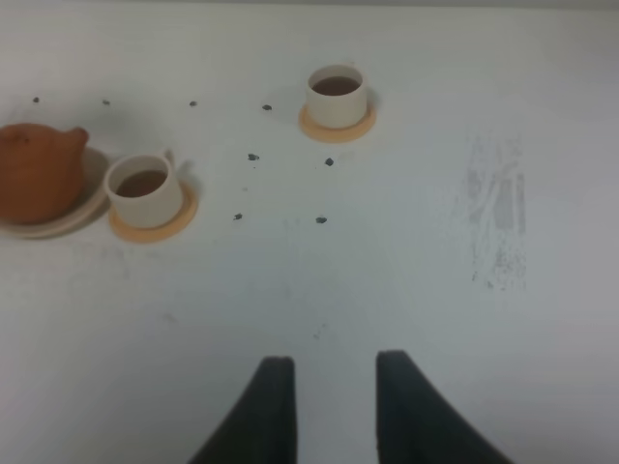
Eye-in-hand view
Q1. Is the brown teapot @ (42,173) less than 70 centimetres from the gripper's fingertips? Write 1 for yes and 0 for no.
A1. 1

